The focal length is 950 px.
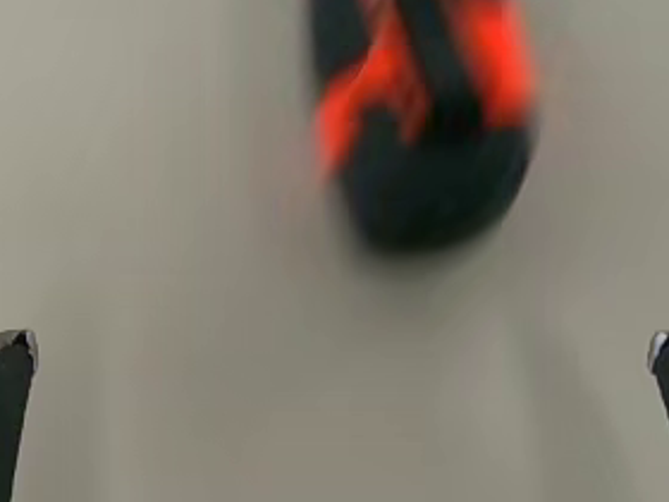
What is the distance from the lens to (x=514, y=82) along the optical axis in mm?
163

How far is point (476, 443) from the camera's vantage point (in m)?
0.157

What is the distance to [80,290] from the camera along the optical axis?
0.541ft

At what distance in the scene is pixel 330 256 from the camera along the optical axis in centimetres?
16.9

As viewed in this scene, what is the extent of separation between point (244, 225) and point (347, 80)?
1.23 inches

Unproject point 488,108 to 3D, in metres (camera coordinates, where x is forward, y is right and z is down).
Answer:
(0.159, 0.025, -0.023)

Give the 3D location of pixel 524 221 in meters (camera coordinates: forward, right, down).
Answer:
(0.173, 0.034, -0.005)

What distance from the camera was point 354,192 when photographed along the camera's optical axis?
16.0cm

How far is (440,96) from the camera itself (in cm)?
15.7

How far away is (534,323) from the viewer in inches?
6.51

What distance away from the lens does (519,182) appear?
0.545ft

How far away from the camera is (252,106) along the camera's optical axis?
0.181m

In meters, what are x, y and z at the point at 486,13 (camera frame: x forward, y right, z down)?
(0.168, 0.026, -0.041)
